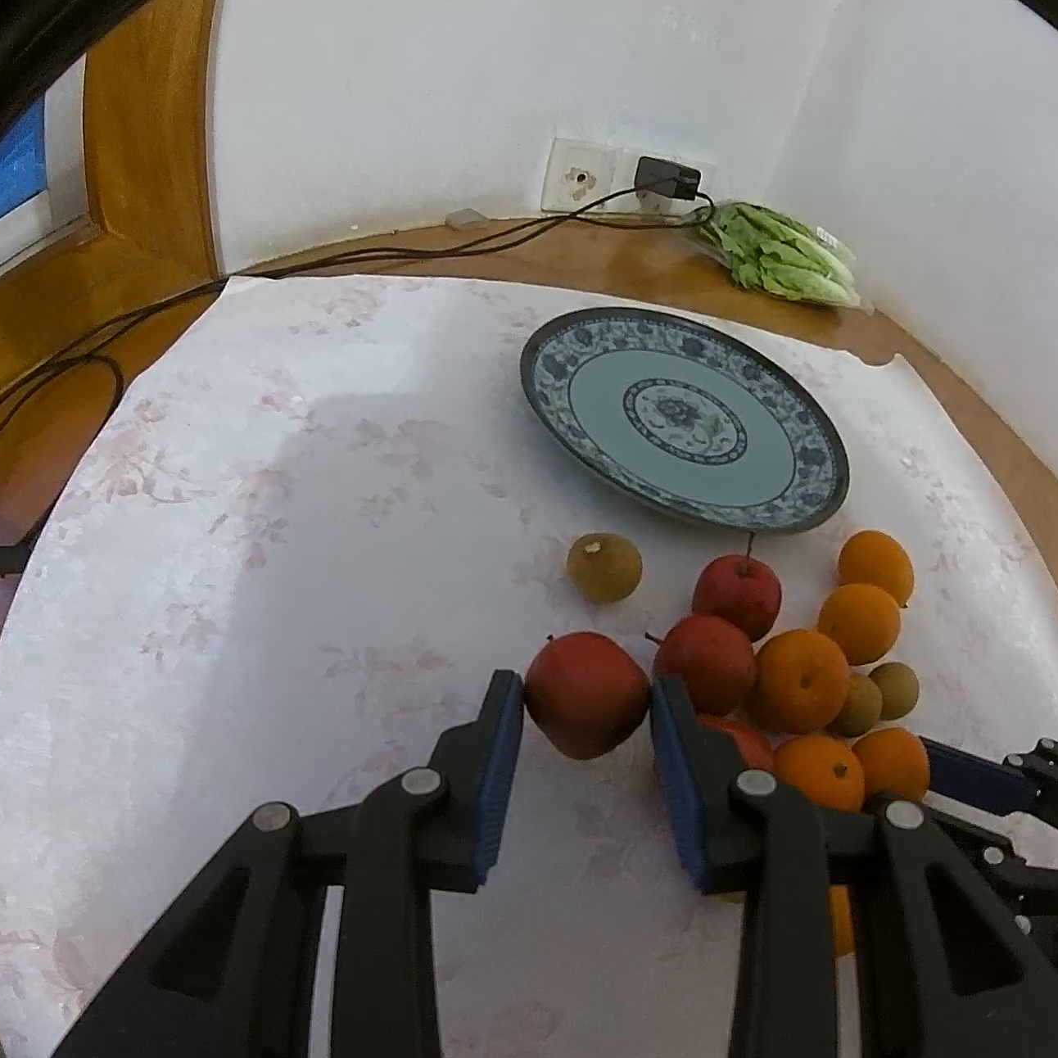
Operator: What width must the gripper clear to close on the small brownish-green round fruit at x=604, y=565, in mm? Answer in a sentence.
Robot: In reality, the small brownish-green round fruit at x=604, y=565 is 25 millimeters wide.
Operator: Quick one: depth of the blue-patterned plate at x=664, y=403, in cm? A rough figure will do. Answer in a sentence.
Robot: Looking through the camera, the blue-patterned plate at x=664, y=403 is about 25 centimeters away.
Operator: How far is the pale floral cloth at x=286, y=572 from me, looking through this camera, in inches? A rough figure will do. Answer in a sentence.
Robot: Seen from the camera, the pale floral cloth at x=286, y=572 lies at a depth of 6 inches.
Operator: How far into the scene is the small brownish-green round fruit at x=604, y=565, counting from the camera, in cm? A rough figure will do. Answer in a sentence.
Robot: From the viewpoint of this photo, the small brownish-green round fruit at x=604, y=565 is 16 centimeters away.
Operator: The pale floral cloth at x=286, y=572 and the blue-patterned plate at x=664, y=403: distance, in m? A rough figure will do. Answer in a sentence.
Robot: The distance of the pale floral cloth at x=286, y=572 from the blue-patterned plate at x=664, y=403 is about 0.20 meters.
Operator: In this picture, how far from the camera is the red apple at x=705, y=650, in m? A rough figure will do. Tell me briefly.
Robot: The red apple at x=705, y=650 sits 0.14 meters from the camera.
